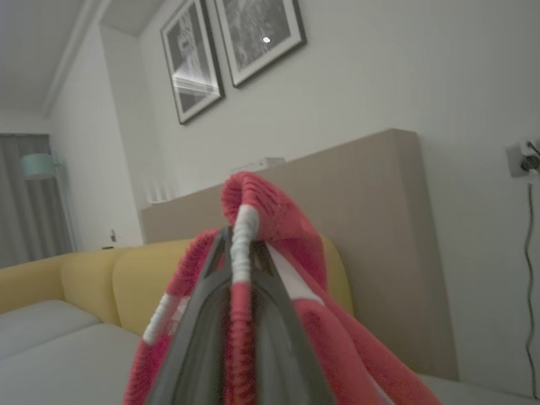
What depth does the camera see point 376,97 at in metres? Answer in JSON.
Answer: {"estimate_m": 1.01}
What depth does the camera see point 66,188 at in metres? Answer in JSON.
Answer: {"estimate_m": 2.77}
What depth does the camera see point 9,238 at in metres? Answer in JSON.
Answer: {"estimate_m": 2.56}
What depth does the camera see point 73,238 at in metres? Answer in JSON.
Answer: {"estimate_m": 2.86}
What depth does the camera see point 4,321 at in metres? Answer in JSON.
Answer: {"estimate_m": 1.47}
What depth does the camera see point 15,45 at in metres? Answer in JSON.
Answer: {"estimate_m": 2.01}
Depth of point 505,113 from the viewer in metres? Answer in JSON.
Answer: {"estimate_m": 0.80}
